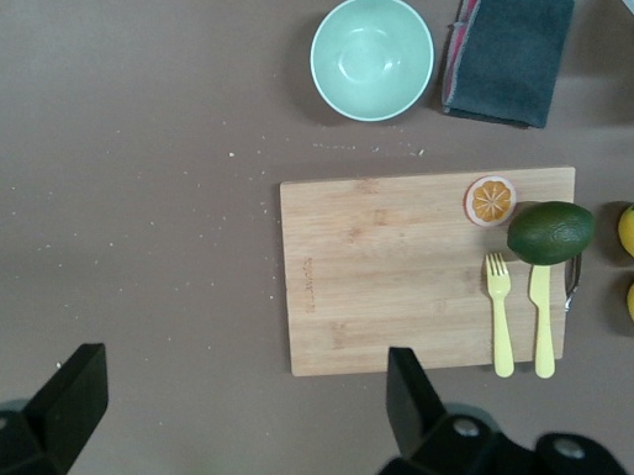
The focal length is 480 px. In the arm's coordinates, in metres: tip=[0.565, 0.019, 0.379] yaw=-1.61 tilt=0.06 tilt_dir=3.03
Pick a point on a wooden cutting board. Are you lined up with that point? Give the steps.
Wooden cutting board: at (385, 253)
Going straight down, the gripper lands at: (271, 179)
Offset right in the picture ~ 0.127 m
Offset up in the picture ~ -0.085 m
Picture right, in the arm's axes = (cos(yaw), sin(yaw)) = (cos(-1.61), sin(-1.61)) = (-0.039, -0.999)
Picture up, in the arm's axes = (-sin(yaw), cos(yaw)) = (0.999, -0.039)
Move = offset right * picture right + offset up * picture up = 0.127 * (-0.039, -0.999) + (-0.085) * (0.999, -0.039) = (-0.090, -0.124) m
New position = tip + move = (0.565, 0.019) + (-0.090, -0.124) = (0.475, -0.105) m
Length of the move = sqrt((-0.090)**2 + (-0.124)**2) = 0.153 m
Lined up (within 0.02 m)? 0.153 >= 0.02, so no
